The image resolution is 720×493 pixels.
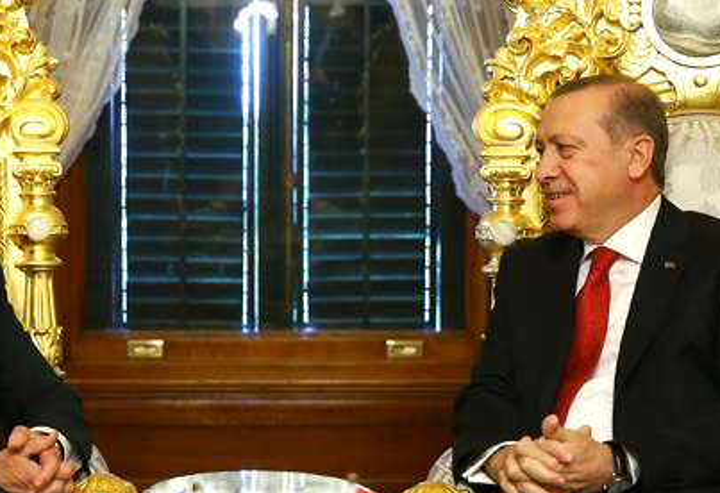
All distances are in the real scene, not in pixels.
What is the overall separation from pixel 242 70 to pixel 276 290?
2.33 feet

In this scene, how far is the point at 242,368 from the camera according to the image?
483 centimetres

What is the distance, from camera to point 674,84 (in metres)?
3.14

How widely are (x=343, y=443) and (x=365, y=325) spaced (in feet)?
1.33

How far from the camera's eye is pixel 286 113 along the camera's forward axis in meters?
4.89

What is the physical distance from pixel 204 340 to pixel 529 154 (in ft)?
6.50

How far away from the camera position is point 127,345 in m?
4.86

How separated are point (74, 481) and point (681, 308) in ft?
3.63

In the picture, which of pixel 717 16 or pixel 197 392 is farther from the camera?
pixel 197 392

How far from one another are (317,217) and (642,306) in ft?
7.54

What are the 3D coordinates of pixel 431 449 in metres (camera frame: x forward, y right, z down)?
(4.82, 0.22, 0.63)

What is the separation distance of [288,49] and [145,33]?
0.45 meters

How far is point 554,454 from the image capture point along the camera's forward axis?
2.52 metres

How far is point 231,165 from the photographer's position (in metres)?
4.91

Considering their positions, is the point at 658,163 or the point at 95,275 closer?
the point at 658,163

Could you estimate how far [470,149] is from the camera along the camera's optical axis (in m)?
4.63

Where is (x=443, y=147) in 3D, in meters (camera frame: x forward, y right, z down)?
(4.68, 0.25, -0.30)

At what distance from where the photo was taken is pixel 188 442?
477 cm

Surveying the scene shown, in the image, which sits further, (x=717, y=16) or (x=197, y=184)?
(x=197, y=184)

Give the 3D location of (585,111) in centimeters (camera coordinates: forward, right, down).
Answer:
(282, 41, -24)

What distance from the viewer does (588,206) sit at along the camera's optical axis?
282 centimetres
